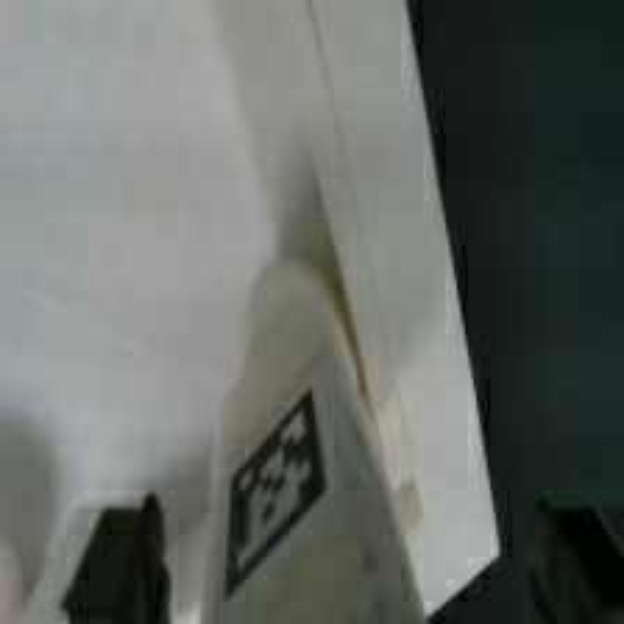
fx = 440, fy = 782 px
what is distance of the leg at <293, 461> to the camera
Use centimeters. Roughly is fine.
Depth: 8 centimeters.
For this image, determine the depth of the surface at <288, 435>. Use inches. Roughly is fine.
Estimated at 3 inches.
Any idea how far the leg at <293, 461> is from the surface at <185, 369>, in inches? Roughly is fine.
Straight line: 3 inches.
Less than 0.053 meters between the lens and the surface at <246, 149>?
no
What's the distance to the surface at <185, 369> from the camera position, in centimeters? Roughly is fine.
That's 14 centimeters.
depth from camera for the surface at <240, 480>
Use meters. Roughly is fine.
Looks like 0.09 meters.
